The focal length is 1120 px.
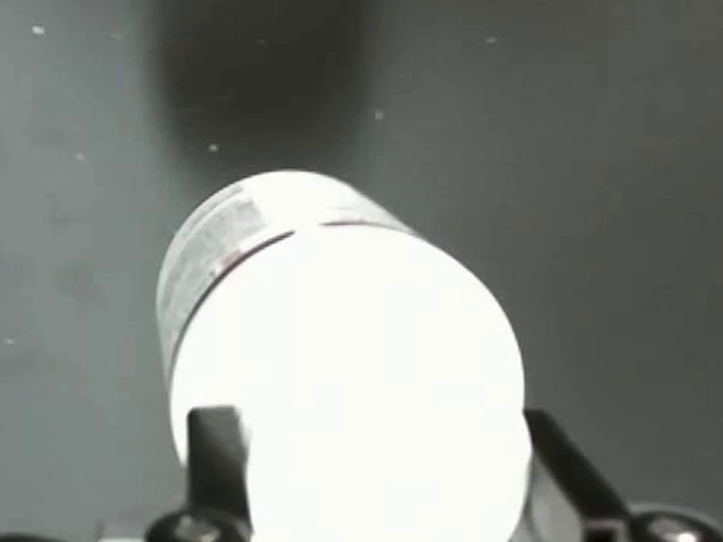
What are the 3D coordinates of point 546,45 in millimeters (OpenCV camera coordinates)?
(48, -60, 321)

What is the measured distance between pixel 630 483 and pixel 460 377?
0.232 metres

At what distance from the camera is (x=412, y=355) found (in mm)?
173

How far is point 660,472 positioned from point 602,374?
4.5 cm

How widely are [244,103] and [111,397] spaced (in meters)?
0.099

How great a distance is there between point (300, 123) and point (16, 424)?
0.415 ft

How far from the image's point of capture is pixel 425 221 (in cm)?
33.4

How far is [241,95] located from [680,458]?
0.190 metres

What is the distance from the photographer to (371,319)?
174 mm

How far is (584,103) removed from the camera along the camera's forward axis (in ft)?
1.081

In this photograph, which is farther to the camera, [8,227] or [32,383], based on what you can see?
[32,383]

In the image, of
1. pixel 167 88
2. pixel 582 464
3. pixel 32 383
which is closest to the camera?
pixel 582 464

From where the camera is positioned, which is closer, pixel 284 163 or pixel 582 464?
pixel 582 464

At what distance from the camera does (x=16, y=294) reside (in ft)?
1.041

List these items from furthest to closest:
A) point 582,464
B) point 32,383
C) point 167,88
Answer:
point 32,383
point 167,88
point 582,464

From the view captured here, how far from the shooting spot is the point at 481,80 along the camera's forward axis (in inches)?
12.63

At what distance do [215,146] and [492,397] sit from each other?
0.533 ft

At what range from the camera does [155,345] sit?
333 millimetres

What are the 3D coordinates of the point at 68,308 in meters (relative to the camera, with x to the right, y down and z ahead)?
(-0.086, 0.011, 0.322)

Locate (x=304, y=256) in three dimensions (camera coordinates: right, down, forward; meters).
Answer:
(-0.009, -0.002, 0.177)

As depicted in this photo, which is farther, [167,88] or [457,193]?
[457,193]

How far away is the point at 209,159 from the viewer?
0.314 meters

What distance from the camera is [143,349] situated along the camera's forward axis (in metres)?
0.332
